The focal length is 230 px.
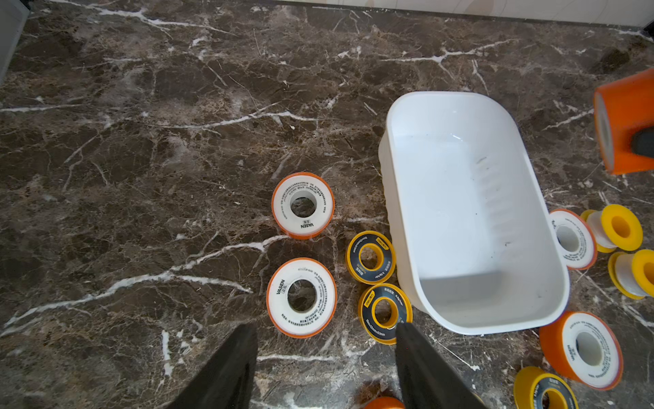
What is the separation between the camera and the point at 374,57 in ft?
1.21

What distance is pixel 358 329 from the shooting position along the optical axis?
251mm

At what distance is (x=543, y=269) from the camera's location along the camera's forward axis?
24.5 cm

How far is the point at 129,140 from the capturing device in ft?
0.93

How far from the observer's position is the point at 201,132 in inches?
11.69

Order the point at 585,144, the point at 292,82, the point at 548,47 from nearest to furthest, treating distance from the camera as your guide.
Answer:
the point at 292,82
the point at 585,144
the point at 548,47

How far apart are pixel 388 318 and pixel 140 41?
1.576ft

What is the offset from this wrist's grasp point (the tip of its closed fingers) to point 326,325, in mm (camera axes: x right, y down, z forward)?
(3, 72, 153)

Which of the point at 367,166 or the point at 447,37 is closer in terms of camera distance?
the point at 367,166

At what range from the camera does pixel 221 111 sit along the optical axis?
309 mm

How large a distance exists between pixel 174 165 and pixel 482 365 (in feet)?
1.37

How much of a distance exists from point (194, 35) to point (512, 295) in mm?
532

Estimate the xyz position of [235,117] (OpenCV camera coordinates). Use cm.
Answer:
(-12.0, -10.9, 30.9)

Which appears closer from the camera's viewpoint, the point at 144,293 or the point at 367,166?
the point at 144,293

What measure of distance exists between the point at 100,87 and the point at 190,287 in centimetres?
27.7

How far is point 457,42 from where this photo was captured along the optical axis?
1.319 ft

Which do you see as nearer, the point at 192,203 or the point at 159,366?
the point at 159,366

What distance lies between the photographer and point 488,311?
0.840ft

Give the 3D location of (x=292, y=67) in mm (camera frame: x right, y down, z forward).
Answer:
(-48, -191, 343)

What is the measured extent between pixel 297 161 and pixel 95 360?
0.28 meters

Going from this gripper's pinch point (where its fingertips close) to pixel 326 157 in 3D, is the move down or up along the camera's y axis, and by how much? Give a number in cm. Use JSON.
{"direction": "up", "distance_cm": 10.8}

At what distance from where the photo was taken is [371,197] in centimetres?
29.7

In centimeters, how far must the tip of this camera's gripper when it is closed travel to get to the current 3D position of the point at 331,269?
17.2

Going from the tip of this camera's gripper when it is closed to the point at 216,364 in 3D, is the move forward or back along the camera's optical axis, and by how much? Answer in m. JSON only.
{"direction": "back", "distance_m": 0.024}

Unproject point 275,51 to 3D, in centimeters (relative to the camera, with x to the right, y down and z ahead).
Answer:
(-7.5, -21.8, 34.9)

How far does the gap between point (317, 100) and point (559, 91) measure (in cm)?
42.4

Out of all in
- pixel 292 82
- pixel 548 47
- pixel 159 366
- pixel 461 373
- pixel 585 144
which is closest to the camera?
pixel 159 366
